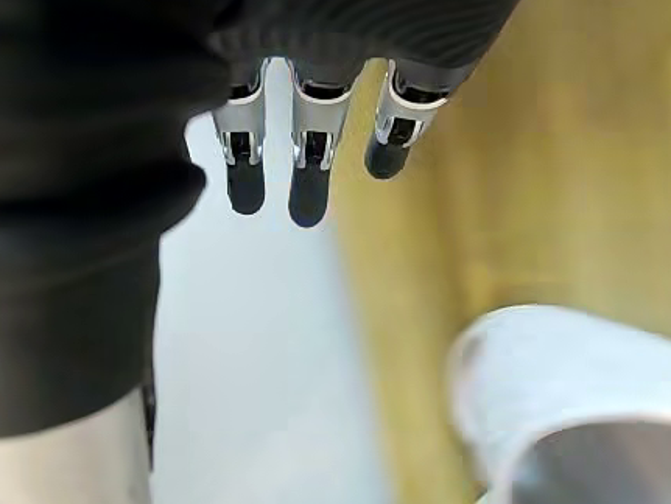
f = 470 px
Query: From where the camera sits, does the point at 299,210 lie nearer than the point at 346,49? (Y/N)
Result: N.
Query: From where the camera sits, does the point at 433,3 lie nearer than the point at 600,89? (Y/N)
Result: Y.
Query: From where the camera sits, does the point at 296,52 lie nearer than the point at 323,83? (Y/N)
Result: Y.
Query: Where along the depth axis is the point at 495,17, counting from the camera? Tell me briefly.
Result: Around 8.1 cm.
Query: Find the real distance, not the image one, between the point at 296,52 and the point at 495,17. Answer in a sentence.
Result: I get 3.4 cm.
